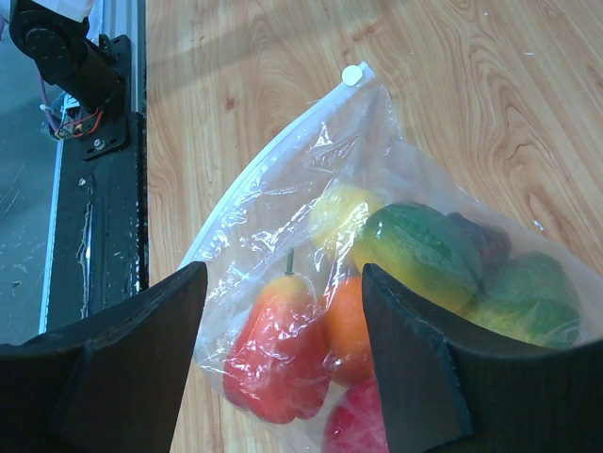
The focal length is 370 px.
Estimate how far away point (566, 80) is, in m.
0.31
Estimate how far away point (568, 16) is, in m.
0.33
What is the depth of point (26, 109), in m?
0.55
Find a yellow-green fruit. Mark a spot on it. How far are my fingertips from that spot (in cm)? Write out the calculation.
Where the fingertips would meet: pixel (282, 272), depth ≈ 14.9 cm
Yellow-green fruit: pixel (407, 238), depth ≈ 20.0 cm
Forward = object depth − fingertip depth = 20.0 − 14.9 = 5.1 cm
Right of the fingertips ≈ 6.6 cm
Down from the fingertips ≈ -1.2 cm
Distance = √(forward² + right² + down²) = √(5.1² + 6.6² + (-1.2)²) = 8.4 cm
